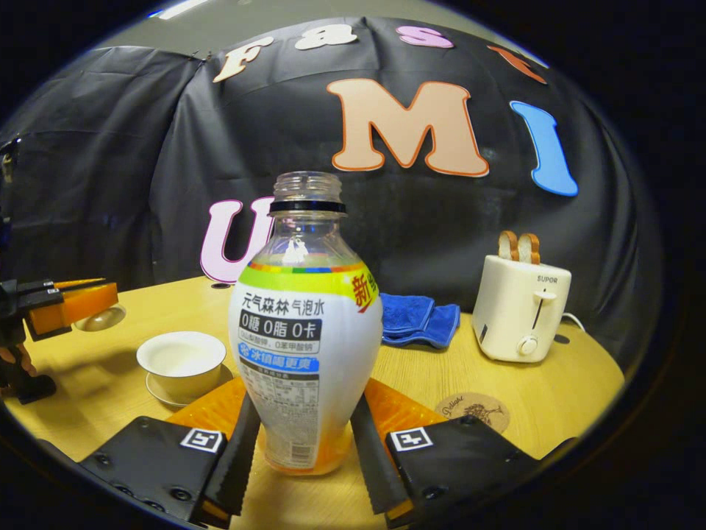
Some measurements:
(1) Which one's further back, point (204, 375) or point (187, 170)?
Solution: point (187, 170)
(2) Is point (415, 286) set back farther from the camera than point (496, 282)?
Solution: yes
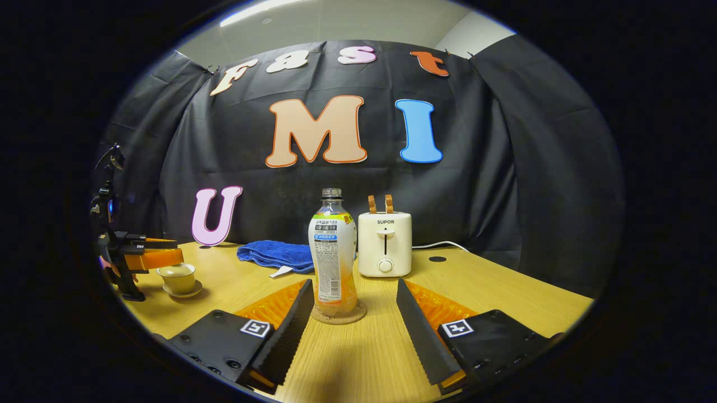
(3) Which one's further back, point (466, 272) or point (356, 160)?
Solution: point (356, 160)
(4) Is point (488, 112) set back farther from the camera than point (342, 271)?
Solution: yes
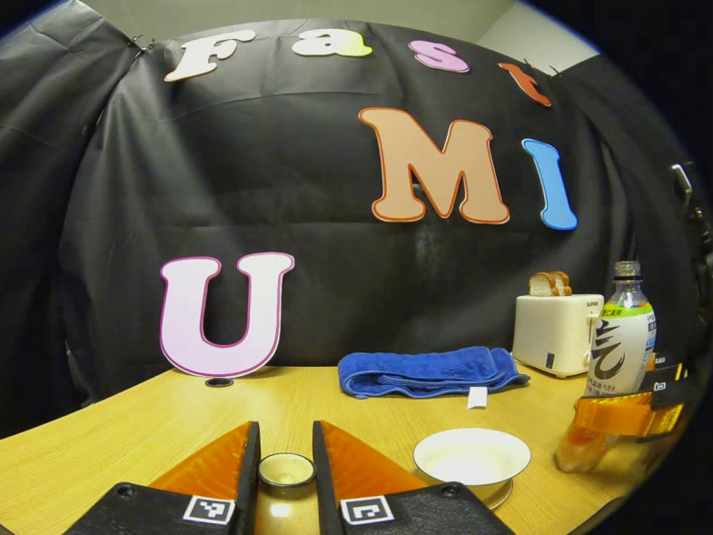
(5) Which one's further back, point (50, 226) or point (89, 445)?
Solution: point (50, 226)
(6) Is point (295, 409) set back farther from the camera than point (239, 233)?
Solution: no
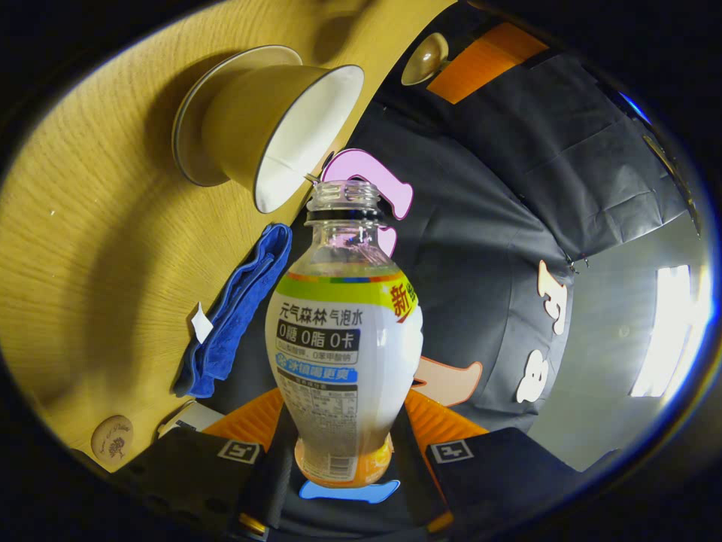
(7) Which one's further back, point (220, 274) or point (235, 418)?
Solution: point (220, 274)
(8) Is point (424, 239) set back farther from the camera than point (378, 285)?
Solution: yes
